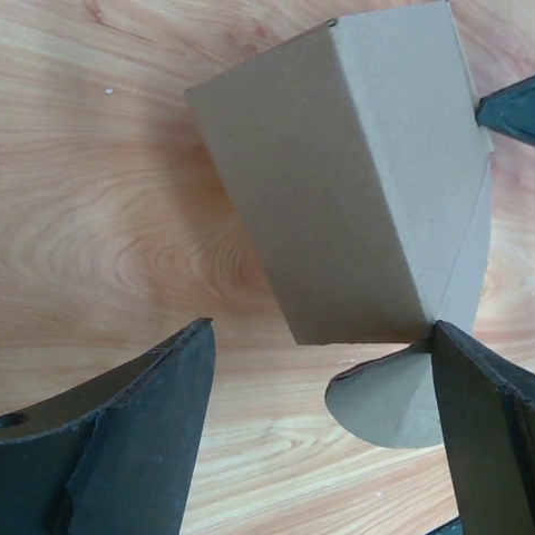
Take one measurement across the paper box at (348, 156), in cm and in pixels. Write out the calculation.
Physical span ≈ 9.2 cm
Opposite edges: (311, 31), (404, 341)
Span in the image = √((404 − 311)² + (341 − 31)²) = 324 px
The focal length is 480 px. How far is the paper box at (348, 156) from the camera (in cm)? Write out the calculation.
Depth = focal length × physical span ÷ span in the image = 480 × 9.2 ÷ 324 = 13.6 cm
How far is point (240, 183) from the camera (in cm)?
14.5
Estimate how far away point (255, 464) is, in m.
0.222
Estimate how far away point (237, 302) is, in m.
0.217
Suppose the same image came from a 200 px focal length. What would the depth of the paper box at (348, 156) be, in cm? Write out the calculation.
Depth = focal length × physical span ÷ span in the image = 200 × 9.2 ÷ 324 = 5.7 cm
